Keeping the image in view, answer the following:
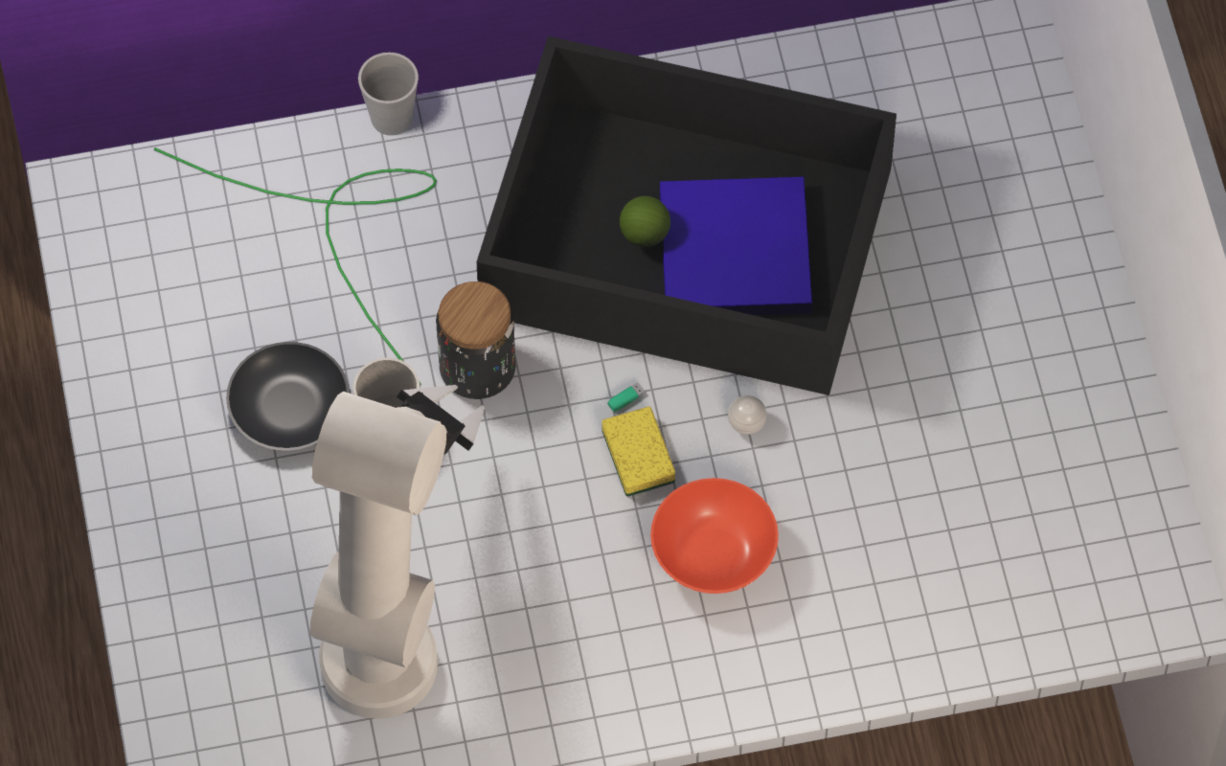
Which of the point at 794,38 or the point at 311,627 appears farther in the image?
the point at 794,38

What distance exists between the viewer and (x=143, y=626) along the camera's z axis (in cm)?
494.3

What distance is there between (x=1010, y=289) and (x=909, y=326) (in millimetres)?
124

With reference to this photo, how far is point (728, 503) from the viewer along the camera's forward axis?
4989mm

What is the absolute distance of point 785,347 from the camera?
5.001 m

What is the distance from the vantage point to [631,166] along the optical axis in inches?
205.02

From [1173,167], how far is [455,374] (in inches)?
32.15

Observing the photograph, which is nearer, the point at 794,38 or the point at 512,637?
the point at 512,637

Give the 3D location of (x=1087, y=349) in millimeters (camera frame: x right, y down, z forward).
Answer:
(525, -38, 5099)

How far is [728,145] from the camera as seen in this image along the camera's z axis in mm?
5220

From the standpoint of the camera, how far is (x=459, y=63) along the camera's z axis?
18.204 ft

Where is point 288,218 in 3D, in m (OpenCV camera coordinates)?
(-0.364, -0.185, 5.180)

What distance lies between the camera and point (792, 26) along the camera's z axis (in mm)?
5628

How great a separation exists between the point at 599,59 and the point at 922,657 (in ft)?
2.534

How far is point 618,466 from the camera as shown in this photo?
5.006 meters

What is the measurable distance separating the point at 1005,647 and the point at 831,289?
0.471m

